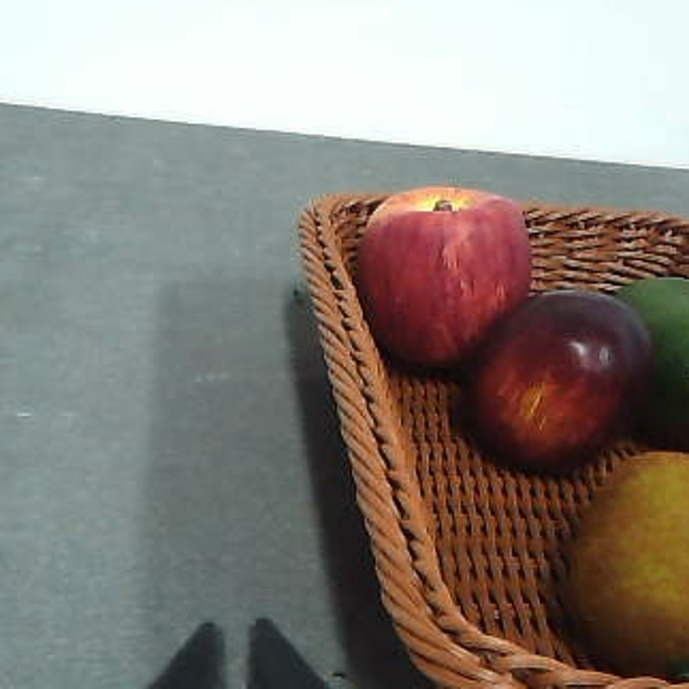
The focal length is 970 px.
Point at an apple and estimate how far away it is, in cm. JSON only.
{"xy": [446, 274], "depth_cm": 36.7}
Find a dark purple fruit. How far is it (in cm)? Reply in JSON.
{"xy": [557, 376], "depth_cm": 32.4}
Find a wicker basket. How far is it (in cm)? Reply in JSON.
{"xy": [436, 611], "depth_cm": 21.6}
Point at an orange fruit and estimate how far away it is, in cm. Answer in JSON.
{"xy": [685, 564], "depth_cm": 25.0}
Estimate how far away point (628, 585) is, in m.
0.26
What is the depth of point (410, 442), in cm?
35.9
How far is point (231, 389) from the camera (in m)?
0.40
